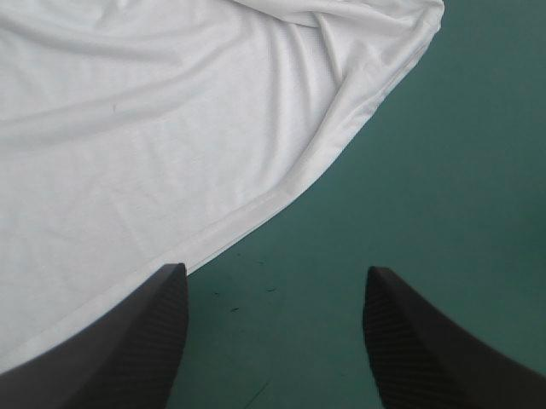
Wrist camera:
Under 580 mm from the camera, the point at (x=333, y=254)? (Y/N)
Y
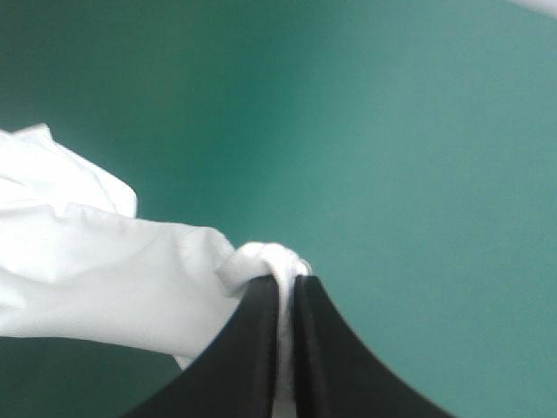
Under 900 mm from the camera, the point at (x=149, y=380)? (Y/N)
Y
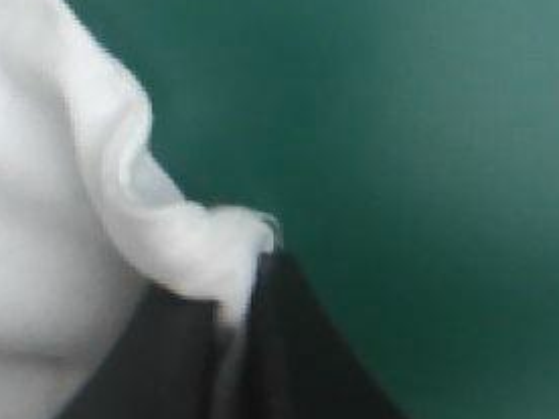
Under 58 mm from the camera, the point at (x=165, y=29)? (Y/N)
N
